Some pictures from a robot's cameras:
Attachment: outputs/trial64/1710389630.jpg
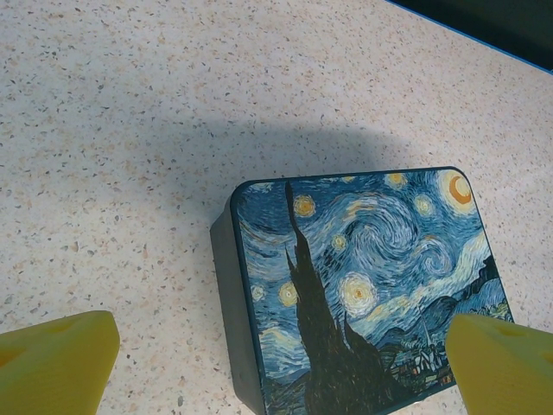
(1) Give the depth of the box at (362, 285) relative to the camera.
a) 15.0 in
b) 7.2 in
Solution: b
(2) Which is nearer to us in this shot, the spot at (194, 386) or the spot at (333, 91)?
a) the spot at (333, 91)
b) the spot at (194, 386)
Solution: b
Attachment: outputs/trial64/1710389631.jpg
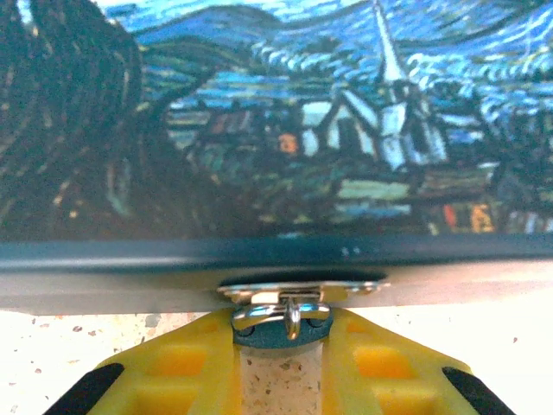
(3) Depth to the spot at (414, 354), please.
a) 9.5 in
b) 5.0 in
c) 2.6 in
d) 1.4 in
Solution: c
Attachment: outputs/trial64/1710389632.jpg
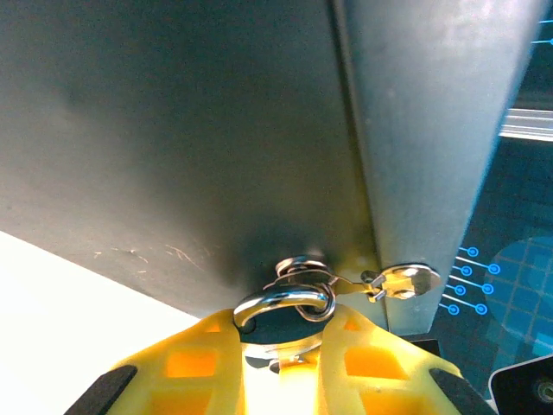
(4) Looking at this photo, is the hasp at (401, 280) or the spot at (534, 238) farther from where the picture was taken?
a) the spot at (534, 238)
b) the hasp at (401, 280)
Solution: a
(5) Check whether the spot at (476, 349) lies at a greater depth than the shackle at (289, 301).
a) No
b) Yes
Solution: b
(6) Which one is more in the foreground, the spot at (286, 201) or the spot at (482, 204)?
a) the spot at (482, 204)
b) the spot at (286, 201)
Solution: b
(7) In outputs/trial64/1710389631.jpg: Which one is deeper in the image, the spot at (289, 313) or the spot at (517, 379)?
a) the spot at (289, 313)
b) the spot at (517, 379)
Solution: b
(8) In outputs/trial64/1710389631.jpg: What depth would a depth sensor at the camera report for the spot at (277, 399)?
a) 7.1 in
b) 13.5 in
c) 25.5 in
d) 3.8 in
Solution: d
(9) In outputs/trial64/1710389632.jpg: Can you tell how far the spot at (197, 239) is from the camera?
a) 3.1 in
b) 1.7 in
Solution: a
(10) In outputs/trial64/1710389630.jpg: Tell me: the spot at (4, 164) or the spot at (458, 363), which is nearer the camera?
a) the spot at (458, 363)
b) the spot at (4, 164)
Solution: a
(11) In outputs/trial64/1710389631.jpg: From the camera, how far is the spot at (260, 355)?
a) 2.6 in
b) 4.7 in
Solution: a
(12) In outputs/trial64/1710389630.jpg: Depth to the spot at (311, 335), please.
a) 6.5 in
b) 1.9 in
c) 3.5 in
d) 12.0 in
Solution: a
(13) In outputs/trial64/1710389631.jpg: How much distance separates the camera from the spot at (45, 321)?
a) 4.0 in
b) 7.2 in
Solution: a
